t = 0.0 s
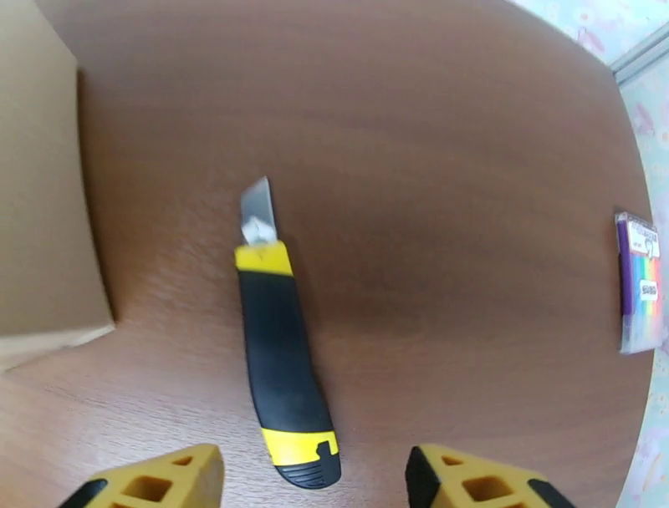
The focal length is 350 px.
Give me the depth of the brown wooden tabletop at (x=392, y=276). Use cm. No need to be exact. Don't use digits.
twenty-one centimetres
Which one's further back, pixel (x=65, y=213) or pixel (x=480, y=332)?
pixel (x=480, y=332)
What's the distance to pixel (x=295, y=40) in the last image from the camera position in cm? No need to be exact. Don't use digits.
twenty-two centimetres
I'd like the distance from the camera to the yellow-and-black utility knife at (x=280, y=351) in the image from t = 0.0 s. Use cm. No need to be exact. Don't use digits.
eighteen centimetres
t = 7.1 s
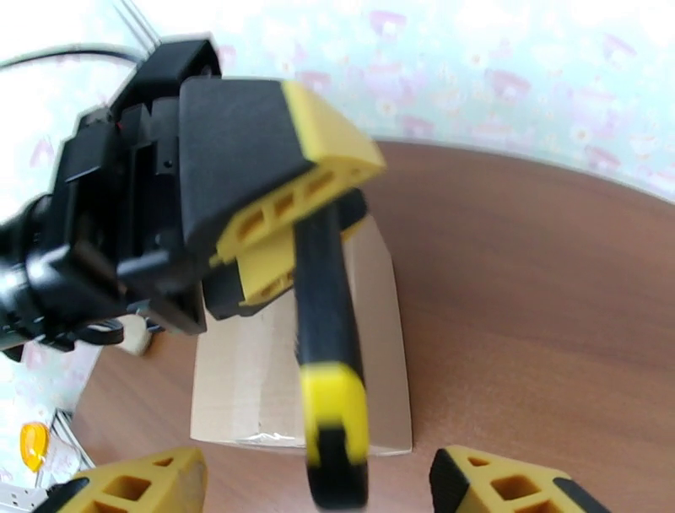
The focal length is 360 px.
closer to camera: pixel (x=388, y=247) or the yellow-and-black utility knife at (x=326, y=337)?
the yellow-and-black utility knife at (x=326, y=337)
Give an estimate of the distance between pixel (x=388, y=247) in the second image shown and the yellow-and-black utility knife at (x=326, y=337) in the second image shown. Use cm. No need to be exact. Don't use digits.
thirty-six centimetres
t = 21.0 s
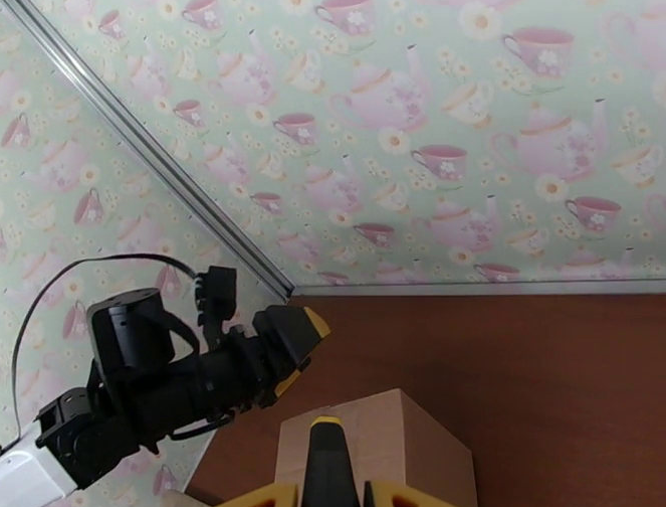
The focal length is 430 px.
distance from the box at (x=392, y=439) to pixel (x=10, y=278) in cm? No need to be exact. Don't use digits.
sixty-one centimetres
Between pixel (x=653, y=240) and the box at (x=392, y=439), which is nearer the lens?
the box at (x=392, y=439)
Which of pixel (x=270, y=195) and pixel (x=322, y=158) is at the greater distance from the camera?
pixel (x=270, y=195)
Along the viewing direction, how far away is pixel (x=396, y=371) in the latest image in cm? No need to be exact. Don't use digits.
fifty-six centimetres
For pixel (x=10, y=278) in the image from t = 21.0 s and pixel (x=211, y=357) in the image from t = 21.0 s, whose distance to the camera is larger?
pixel (x=10, y=278) in the image from t = 21.0 s
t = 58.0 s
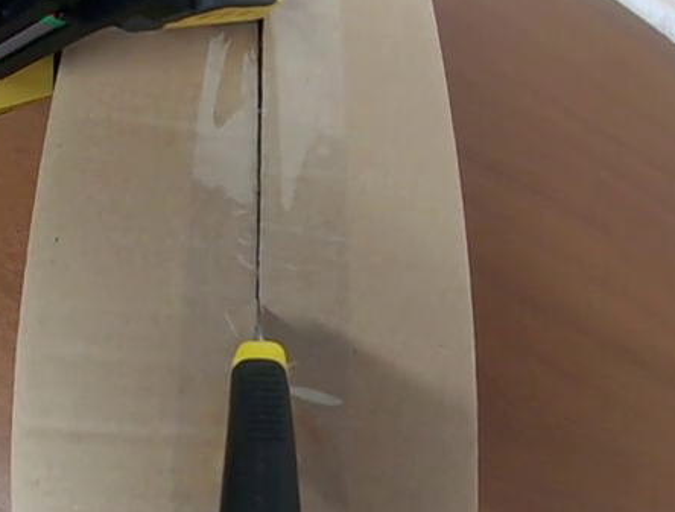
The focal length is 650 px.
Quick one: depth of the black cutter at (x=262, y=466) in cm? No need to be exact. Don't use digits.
ten centimetres
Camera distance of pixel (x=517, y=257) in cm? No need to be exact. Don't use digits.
forty centimetres
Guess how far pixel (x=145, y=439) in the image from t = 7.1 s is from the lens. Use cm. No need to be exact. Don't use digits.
forty-three centimetres
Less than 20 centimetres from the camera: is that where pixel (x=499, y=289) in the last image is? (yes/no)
no
